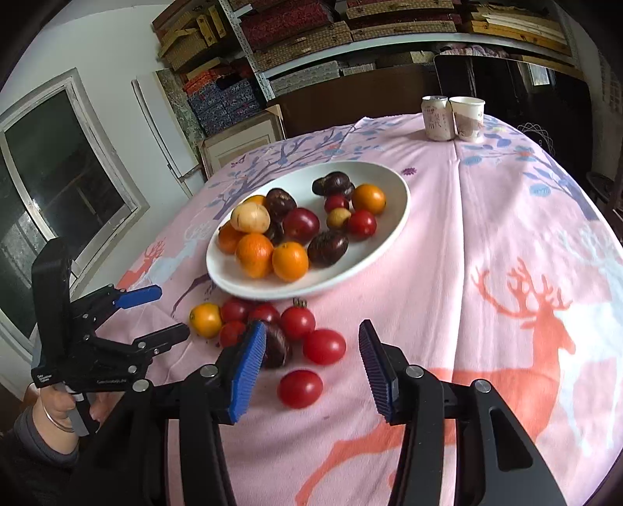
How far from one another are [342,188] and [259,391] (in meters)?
0.228

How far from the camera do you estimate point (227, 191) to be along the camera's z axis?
21.13 inches

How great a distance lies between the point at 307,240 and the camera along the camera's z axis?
0.260 meters

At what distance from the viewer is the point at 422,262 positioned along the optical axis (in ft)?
0.684

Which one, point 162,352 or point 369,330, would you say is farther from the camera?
point 162,352

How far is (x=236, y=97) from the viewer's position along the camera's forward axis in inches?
47.32

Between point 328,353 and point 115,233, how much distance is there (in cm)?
149.0

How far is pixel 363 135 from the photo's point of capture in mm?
510

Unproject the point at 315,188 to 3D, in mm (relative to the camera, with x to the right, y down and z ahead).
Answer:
(2, -93, 279)

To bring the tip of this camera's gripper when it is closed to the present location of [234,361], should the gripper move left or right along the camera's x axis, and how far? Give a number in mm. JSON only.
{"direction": "left", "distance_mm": 32}

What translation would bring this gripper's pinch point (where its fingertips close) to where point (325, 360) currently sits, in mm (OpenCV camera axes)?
(8, 32, 34)

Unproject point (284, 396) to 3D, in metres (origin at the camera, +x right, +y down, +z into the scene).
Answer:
(-0.020, 0.090, 0.146)

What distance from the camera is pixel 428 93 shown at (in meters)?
0.832

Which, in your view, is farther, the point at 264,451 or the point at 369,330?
the point at 264,451

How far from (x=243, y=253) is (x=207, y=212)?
1.034ft

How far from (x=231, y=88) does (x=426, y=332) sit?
1.664 metres

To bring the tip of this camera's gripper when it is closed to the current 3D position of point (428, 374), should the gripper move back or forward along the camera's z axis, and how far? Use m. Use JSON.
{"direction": "back", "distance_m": 0.057}

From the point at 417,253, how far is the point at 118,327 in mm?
457

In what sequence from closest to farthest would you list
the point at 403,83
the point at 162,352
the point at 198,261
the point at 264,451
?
1. the point at 264,451
2. the point at 162,352
3. the point at 198,261
4. the point at 403,83

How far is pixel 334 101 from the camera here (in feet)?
3.410

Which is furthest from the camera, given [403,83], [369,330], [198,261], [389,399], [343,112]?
[343,112]

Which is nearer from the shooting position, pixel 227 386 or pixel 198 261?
pixel 227 386

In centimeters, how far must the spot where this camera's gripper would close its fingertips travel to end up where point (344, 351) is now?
5.0

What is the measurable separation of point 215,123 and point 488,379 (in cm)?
183.9

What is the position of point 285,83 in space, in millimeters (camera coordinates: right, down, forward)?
(-160, -1024, 1063)

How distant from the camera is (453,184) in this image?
27.4cm

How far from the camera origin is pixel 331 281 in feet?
0.610
